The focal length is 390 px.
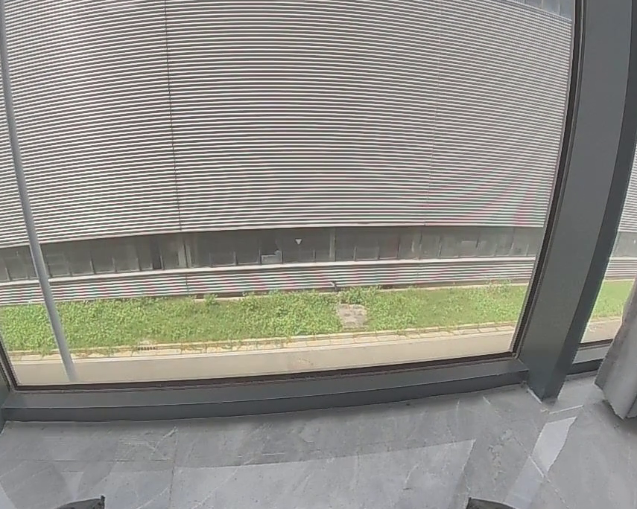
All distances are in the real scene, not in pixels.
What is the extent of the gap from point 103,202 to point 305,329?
538 millimetres

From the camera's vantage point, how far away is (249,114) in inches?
28.88

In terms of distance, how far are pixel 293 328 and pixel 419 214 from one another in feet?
1.299

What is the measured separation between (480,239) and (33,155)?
1.019 m

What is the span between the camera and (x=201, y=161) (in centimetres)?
74.4

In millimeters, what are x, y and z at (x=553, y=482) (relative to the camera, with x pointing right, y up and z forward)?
(526, -472, 689)

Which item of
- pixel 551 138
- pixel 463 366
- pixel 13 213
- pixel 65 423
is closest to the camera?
pixel 13 213

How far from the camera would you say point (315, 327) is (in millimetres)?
931

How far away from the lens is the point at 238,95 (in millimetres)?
717

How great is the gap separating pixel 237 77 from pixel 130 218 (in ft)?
1.155

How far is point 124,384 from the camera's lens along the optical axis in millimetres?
862

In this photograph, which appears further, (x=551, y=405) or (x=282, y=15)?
(x=551, y=405)

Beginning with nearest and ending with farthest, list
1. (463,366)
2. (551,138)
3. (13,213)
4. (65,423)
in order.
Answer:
(13,213)
(65,423)
(551,138)
(463,366)

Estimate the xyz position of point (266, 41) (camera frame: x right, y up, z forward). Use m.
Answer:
(-0.090, 0.406, 0.694)

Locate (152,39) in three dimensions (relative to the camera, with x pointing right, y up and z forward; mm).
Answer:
(-296, 410, 644)

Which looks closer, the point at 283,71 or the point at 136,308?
the point at 283,71

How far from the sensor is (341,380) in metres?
0.953

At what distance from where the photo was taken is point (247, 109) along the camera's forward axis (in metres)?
0.729

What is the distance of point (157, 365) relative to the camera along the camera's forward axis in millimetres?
874

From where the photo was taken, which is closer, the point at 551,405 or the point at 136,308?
the point at 136,308

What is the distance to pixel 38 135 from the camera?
0.646m

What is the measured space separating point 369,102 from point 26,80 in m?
0.678

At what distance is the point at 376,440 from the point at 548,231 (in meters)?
0.690
